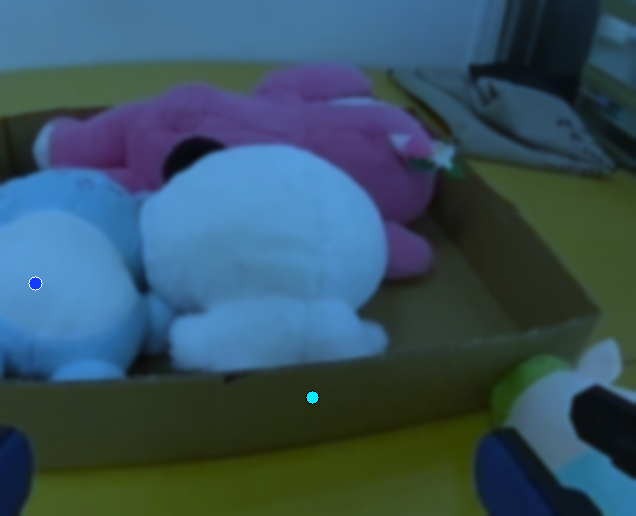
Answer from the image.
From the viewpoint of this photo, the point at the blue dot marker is 26 centimeters away.
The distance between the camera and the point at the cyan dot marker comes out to 28 centimeters.
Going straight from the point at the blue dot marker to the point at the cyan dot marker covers 16 centimeters.
